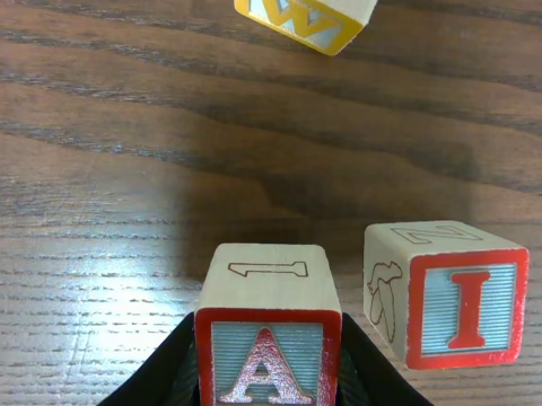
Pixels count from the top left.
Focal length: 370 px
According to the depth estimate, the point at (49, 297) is 108 millimeters from the camera.
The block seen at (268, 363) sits 76 millimeters from the camera.
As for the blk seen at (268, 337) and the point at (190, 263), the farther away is the point at (190, 263).
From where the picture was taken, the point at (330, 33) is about 87 millimeters away.
